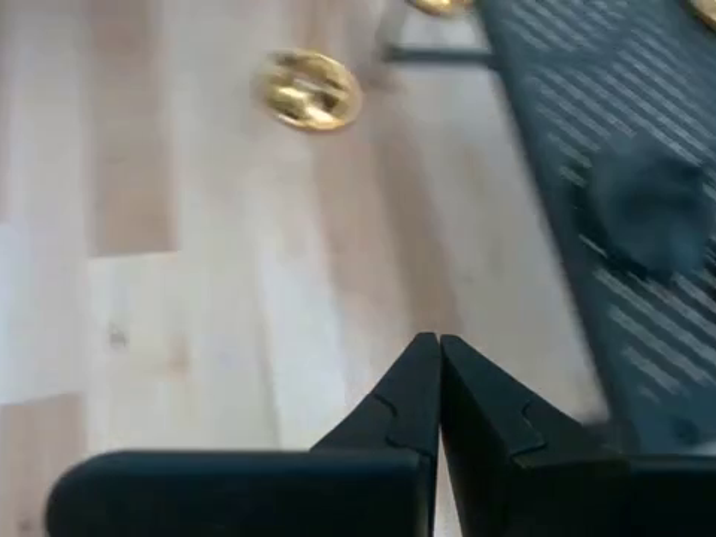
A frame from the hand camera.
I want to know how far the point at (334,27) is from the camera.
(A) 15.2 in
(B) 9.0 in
A

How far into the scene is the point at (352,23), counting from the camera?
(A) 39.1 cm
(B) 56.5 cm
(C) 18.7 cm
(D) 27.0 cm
A

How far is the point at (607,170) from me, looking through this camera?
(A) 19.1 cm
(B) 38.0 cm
A

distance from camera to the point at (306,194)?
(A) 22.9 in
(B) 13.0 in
B

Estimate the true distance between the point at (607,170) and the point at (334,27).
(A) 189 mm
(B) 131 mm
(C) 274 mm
C

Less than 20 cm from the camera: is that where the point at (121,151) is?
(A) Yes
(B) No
B

